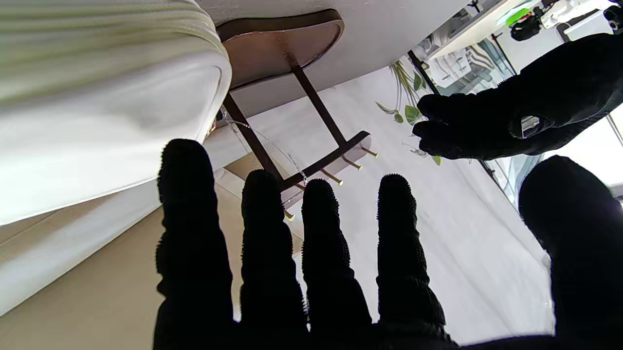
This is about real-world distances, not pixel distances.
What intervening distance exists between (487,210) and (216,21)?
1139 millimetres

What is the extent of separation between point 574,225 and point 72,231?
495 millimetres

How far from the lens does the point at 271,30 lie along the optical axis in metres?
0.295

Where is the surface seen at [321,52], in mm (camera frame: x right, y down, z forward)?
(6, -196, 431)

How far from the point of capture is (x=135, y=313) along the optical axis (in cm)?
38.5

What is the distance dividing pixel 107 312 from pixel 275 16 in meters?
0.456

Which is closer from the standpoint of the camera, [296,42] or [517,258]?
[296,42]

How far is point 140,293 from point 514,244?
4.042ft

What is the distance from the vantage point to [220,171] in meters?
0.520

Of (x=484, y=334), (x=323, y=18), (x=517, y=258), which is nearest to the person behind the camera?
(x=323, y=18)

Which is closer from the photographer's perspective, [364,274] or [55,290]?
[55,290]

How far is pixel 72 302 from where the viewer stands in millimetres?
357

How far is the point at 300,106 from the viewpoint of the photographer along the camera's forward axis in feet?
2.359

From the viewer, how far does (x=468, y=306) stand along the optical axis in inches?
29.78

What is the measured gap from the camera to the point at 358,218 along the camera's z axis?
0.686m

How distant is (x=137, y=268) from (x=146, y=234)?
0.170ft

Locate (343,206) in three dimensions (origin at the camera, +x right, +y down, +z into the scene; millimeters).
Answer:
(67, 86, 676)

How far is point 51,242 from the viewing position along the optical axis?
1.113ft

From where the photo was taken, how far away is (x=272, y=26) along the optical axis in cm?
29.8

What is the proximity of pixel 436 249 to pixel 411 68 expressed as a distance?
755 mm

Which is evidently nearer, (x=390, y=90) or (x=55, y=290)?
(x=55, y=290)

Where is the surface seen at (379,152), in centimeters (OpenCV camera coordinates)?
(19.2, -6.2, 82.7)

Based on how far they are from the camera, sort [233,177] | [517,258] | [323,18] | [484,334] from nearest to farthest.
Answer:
[323,18] < [233,177] < [484,334] < [517,258]
